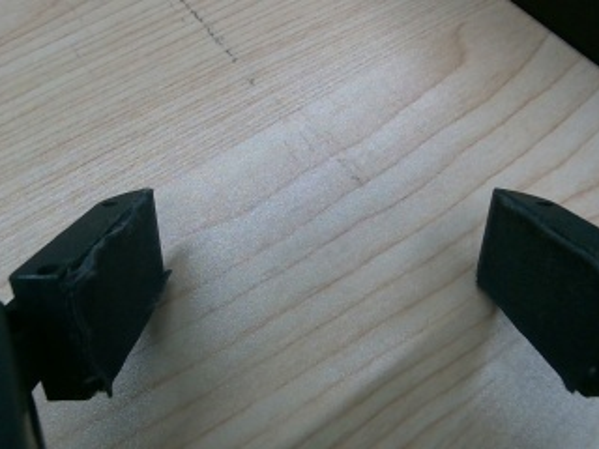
[INFO] the spot at pixel (0, 21) depth from viewpoint (cm): 13
[INFO] farther from lens, the spot at pixel (317, 399) or the spot at pixel (214, 169): spot at pixel (214, 169)
[INFO] viewer distance to the spot at pixel (510, 178) (cm): 11
[INFO] real distance the spot at pixel (364, 113) to the spot at pixel (214, 169) (cm): 5
